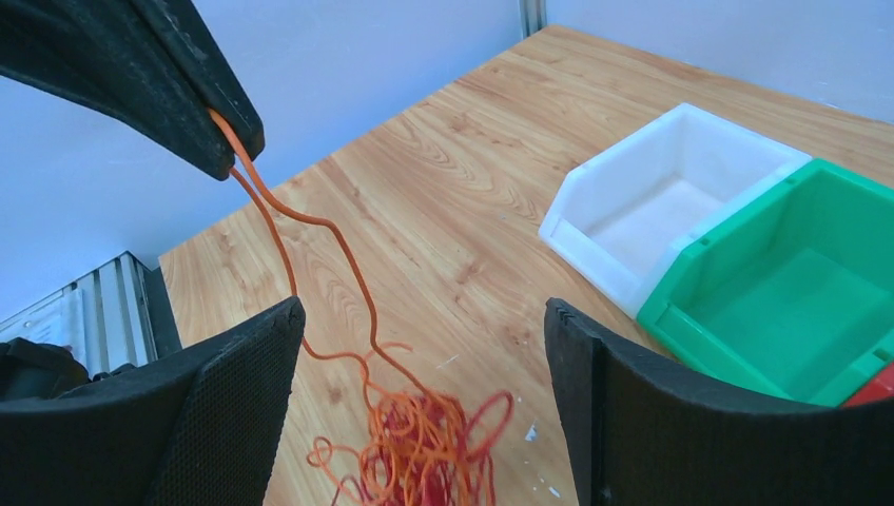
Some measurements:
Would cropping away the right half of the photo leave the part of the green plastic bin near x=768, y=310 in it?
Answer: no
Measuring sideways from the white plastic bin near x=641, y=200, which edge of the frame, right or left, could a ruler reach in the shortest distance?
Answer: right
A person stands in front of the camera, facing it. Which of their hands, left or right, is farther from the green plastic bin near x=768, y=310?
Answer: right
